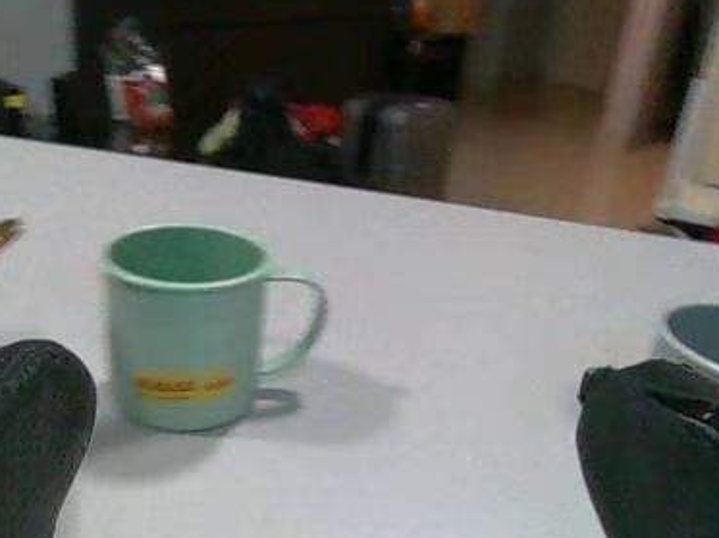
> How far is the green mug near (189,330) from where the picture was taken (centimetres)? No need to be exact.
34 cm, roughly.
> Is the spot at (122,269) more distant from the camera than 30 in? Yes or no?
No
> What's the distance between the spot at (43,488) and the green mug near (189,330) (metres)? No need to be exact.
Roughly 0.27 m in a straight line.
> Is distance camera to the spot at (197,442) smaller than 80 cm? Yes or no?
Yes
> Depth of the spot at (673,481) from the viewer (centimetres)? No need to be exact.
Depth: 8 cm.
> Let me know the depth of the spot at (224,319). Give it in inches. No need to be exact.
Maybe 14 in.
